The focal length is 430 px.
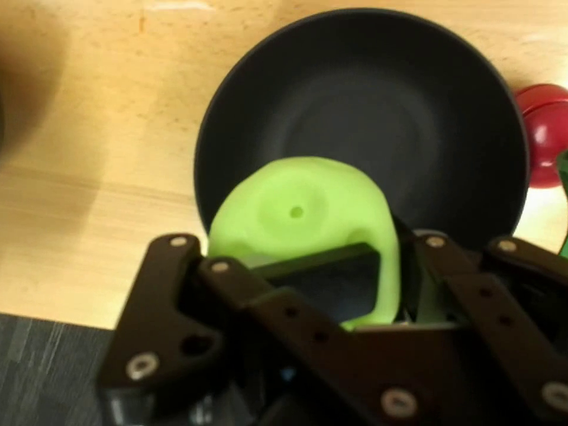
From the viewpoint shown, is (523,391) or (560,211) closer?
(523,391)

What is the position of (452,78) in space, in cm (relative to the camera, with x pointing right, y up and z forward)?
(9.3, 7.3, 23.4)

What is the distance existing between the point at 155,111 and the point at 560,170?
0.246m

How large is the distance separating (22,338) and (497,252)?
1503 mm

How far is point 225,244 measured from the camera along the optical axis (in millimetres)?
134

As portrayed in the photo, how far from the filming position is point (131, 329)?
3.54 inches

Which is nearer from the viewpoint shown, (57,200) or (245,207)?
(245,207)

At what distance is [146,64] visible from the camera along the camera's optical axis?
0.291m

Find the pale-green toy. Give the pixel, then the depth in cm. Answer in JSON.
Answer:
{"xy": [302, 197], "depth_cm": 13.7}

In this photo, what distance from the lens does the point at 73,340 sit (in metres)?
1.301

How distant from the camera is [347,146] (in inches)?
11.04

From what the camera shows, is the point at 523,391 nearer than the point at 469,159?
Yes

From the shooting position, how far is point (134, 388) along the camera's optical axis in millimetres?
75

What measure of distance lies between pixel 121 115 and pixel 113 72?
1.11 inches

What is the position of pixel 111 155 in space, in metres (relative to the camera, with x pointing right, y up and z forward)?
(-0.120, 0.040, 0.310)

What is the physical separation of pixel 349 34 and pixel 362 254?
0.147 m

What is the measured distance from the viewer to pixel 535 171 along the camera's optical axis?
24.1 centimetres

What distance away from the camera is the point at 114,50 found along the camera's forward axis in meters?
0.291
